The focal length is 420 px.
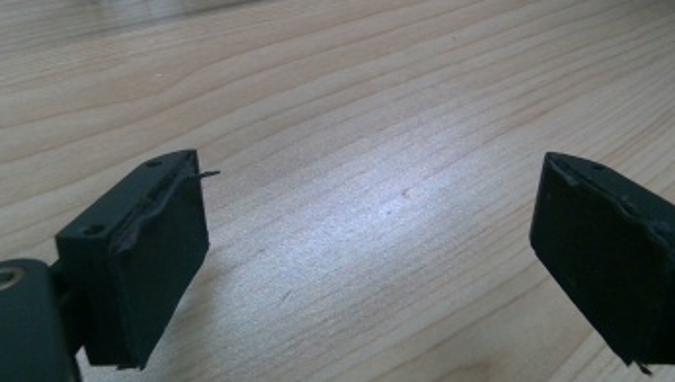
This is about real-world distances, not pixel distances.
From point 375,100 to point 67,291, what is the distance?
11.6 centimetres

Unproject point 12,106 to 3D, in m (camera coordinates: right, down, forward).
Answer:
(-0.100, -0.026, 0.130)

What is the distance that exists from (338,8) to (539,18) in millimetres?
99

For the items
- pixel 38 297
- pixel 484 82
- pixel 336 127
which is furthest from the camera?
pixel 484 82

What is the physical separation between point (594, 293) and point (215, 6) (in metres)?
0.159

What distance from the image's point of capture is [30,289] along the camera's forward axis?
6.3 centimetres

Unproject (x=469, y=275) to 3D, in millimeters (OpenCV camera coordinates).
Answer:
(40, 25, 127)

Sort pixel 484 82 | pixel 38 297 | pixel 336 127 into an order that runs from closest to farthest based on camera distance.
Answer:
pixel 38 297, pixel 336 127, pixel 484 82

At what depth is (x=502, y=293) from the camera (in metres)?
0.126

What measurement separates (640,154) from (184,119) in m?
0.173

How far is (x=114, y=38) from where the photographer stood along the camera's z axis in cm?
15.0

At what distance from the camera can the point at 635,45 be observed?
0.665 ft

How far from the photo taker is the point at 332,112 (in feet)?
0.491

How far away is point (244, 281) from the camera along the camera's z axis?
116 millimetres

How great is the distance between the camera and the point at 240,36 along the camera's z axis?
16.0 centimetres

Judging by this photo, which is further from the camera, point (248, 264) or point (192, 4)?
point (192, 4)

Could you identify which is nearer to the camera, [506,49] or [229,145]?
[229,145]

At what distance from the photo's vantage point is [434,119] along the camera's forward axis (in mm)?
156

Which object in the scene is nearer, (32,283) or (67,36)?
(32,283)

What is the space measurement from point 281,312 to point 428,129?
3.26 inches

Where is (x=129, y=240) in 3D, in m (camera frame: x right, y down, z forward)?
(-0.034, 0.008, 0.069)

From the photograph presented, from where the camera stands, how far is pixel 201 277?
11.4cm

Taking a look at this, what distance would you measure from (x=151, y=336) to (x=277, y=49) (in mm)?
116
